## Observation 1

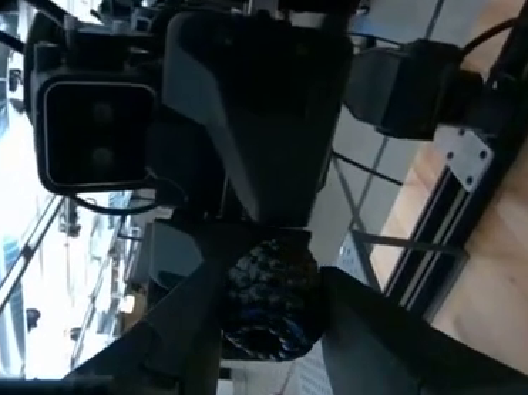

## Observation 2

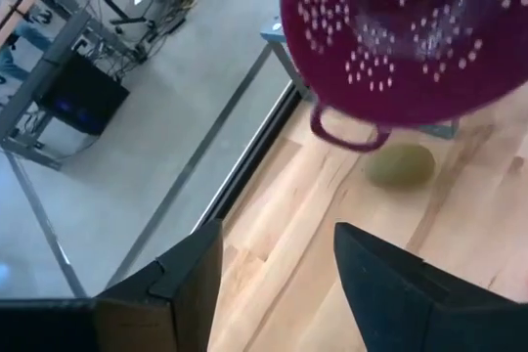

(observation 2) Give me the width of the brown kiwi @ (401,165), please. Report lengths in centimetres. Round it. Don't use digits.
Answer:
Seven centimetres.
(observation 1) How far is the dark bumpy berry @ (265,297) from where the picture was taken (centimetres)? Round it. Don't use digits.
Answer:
Nine centimetres.
